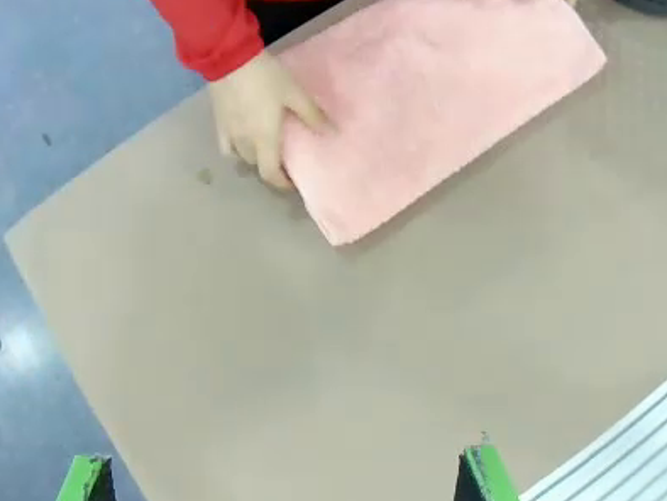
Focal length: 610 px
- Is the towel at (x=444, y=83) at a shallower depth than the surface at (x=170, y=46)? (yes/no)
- yes
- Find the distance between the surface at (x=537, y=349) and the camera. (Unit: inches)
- Its depth is about 25.4 in.
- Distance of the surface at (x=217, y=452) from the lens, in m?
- 0.640 m or so.
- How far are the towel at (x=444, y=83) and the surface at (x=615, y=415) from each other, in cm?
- My estimate is 42.0 cm.
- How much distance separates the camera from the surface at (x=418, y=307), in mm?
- Looks like 663 mm.
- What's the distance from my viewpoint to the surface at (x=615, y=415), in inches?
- Looks like 24.7 in.
